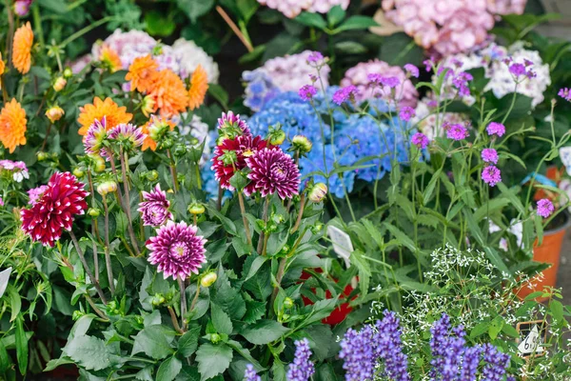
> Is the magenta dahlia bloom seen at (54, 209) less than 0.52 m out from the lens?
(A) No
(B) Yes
A
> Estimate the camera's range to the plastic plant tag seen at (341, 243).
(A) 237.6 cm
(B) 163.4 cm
B
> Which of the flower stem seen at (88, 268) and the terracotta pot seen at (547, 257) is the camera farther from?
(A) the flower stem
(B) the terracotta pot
B
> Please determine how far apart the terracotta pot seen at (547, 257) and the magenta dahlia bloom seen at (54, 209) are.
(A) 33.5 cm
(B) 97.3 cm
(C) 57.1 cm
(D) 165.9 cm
B
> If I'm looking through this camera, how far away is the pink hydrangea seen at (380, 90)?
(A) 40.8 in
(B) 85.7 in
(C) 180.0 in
B
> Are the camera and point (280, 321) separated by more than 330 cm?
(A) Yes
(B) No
B
